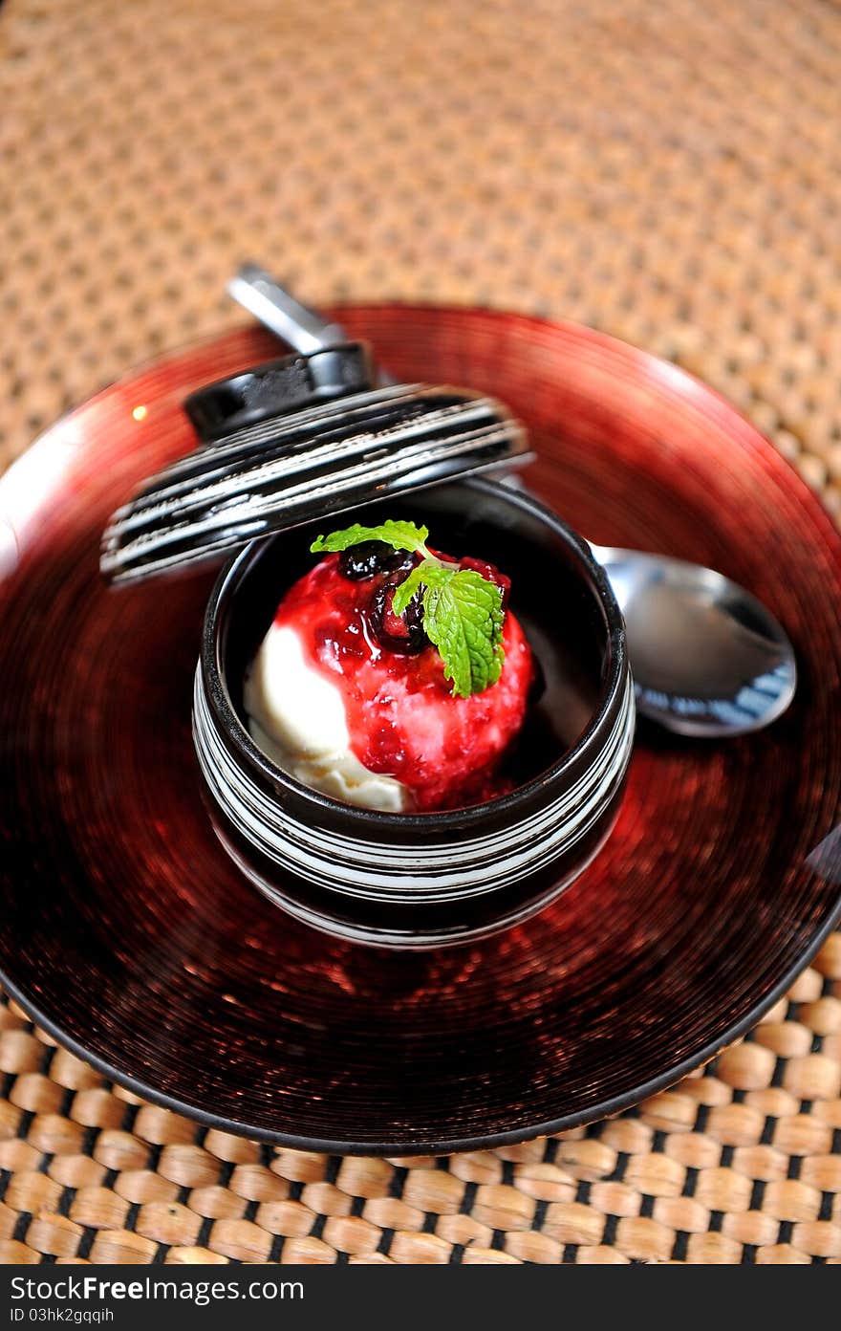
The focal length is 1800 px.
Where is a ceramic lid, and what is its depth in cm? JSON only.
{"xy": [299, 458], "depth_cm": 33.9}
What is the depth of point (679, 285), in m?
0.517
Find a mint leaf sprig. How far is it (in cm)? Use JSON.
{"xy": [442, 601], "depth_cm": 34.4}
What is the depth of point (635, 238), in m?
0.528
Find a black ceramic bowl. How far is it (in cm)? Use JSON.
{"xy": [457, 842], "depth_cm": 33.0}
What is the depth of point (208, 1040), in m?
0.351
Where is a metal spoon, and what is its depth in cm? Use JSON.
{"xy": [655, 595], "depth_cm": 41.8}
